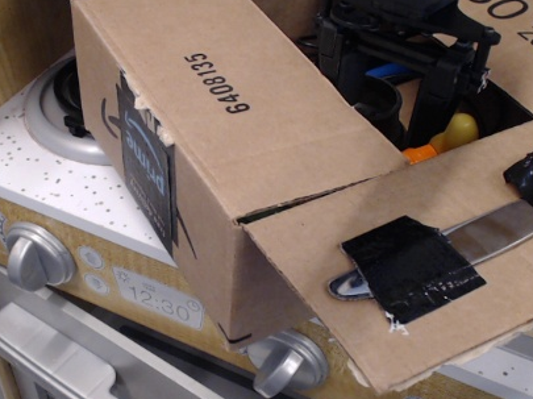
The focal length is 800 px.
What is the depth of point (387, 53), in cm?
41.6
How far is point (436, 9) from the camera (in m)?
0.403
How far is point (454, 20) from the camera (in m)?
0.396
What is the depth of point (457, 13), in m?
0.403
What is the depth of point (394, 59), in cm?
41.5
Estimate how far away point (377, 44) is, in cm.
41.8
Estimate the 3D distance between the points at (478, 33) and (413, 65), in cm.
3.7
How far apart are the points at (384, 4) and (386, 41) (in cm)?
2.2
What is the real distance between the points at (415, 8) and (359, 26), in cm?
4.1
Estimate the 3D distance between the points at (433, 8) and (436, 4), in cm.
0.3
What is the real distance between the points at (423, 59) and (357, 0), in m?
0.045
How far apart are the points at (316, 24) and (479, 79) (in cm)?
9.6
